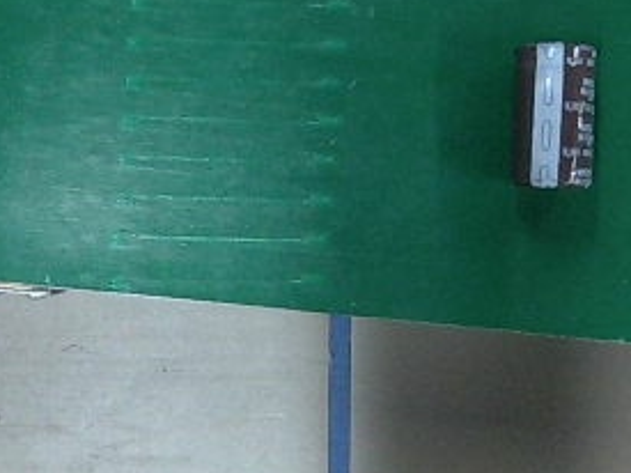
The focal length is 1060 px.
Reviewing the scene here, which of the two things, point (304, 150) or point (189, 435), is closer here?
point (304, 150)

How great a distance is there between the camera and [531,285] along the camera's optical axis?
1.338ft

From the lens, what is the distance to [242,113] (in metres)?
0.408

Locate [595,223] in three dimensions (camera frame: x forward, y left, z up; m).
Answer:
(0.407, -0.109, 0.005)

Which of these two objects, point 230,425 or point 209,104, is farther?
point 230,425

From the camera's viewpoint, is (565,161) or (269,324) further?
(269,324)

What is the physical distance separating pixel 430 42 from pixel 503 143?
0.158ft

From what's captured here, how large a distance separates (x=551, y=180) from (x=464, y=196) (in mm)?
36

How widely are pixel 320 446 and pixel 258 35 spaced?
7.57 inches

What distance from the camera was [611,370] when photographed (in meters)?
0.480

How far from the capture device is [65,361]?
490 millimetres

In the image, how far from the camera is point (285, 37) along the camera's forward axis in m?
0.407

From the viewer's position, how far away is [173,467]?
49.1 cm

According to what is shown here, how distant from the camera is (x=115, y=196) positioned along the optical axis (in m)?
0.410

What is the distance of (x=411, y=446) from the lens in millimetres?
486

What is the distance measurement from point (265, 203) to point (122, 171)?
5.5 cm

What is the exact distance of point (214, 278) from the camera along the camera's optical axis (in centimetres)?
41.0

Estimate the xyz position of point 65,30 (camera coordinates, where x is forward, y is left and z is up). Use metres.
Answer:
(0.408, 0.093, 0.077)

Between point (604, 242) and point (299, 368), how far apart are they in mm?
155

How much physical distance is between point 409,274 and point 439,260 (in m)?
0.013

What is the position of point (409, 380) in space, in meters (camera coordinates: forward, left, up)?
(0.484, -0.043, -0.066)
